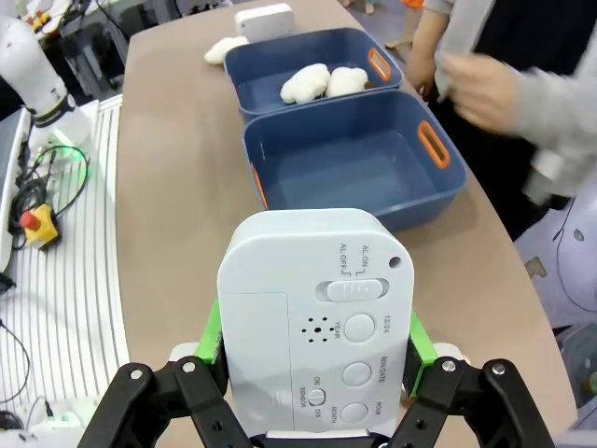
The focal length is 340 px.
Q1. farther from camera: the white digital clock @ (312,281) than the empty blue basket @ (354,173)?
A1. No.

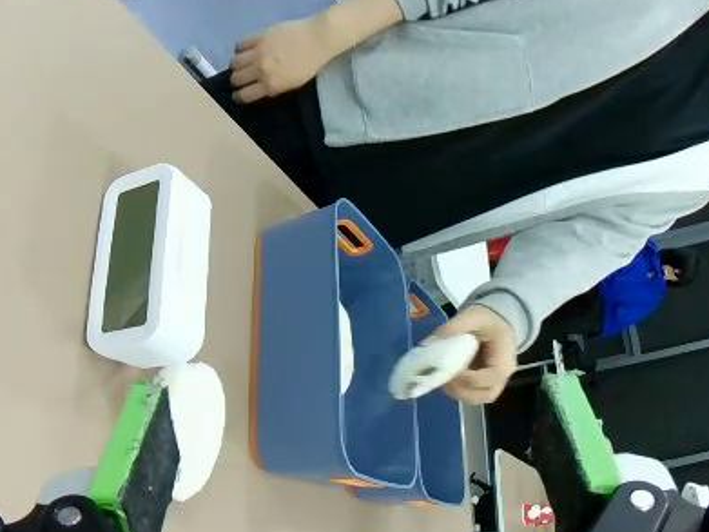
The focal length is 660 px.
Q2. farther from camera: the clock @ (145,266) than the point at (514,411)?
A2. No.

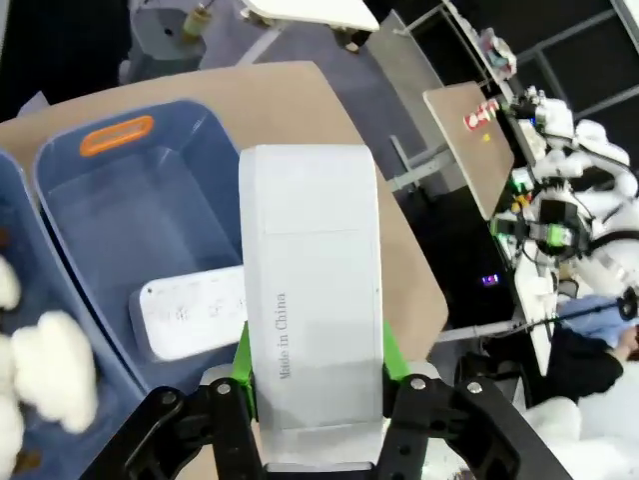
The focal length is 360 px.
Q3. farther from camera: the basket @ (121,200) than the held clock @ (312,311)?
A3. Yes.

